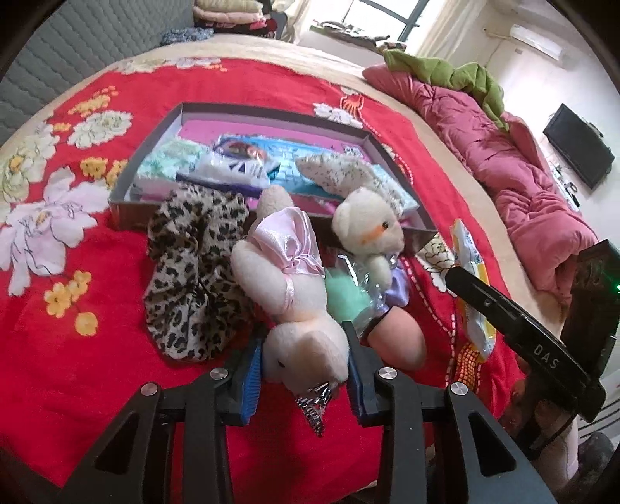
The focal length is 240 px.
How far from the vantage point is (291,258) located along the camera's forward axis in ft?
0.319

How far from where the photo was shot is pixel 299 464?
10.9 cm

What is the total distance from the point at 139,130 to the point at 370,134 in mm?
345

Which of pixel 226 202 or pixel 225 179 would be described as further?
pixel 225 179

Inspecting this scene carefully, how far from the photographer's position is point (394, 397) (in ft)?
0.203

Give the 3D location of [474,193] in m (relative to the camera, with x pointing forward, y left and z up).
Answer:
(0.497, -0.447, 0.191)

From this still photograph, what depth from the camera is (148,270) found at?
141 millimetres

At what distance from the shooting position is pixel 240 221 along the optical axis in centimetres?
14.1

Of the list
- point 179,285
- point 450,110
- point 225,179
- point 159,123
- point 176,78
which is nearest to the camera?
point 179,285

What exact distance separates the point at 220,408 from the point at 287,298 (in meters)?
0.047

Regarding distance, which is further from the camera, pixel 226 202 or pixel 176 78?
pixel 176 78

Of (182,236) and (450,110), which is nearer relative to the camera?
(182,236)

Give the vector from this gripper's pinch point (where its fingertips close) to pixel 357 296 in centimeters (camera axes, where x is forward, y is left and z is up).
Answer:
(2.0, -3.3, 1.5)

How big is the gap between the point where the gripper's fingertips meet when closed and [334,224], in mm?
64

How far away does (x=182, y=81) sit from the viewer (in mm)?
316

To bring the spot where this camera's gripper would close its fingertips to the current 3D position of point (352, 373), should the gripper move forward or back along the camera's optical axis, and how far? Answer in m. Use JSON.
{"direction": "back", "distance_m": 0.050}

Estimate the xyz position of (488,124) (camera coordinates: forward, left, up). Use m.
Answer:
(0.605, -0.715, 0.556)

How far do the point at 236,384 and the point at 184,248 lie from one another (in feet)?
0.263

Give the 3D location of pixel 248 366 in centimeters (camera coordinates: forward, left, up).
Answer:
(7.9, 2.0, -3.6)

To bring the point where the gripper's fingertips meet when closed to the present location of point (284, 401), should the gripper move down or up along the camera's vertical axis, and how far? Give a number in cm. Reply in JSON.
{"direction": "down", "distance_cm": 4.9}

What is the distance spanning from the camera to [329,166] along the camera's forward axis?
19.2 centimetres

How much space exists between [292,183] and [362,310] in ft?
0.507

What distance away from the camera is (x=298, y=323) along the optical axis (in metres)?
0.091

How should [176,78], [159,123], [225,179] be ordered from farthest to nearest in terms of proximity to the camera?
[176,78] > [159,123] > [225,179]

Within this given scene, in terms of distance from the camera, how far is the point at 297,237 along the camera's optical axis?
10.3 cm

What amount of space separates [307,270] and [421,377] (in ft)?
0.486
